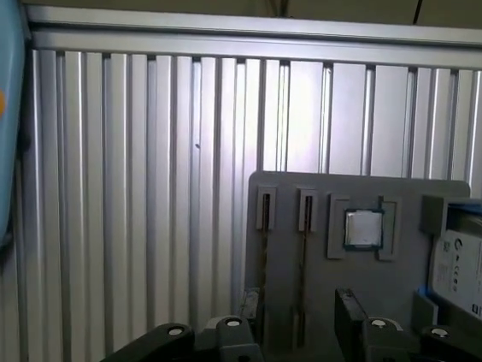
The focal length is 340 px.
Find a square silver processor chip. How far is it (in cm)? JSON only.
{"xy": [363, 223], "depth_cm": 29.9}
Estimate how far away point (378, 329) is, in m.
0.109
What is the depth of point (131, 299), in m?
0.318
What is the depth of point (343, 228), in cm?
30.2
